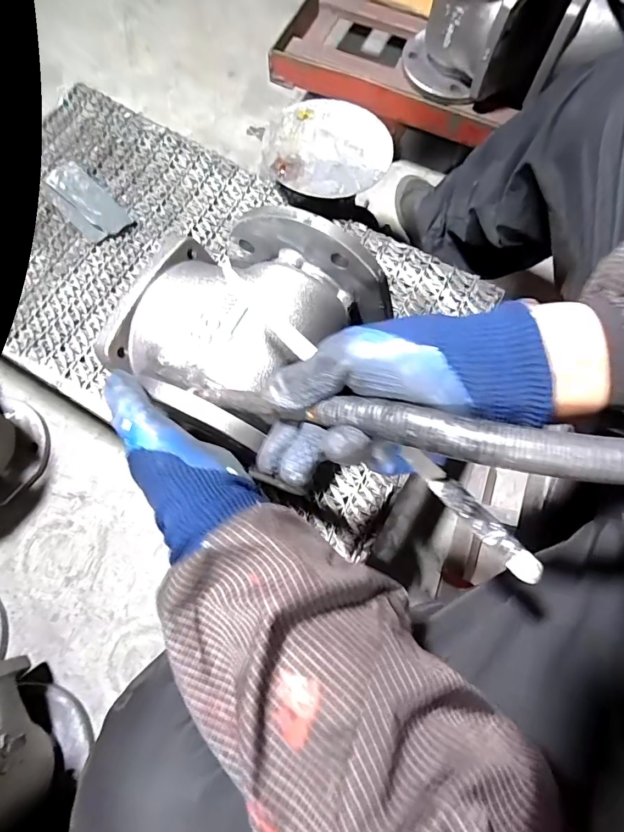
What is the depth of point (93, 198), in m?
0.557
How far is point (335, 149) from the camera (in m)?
0.550
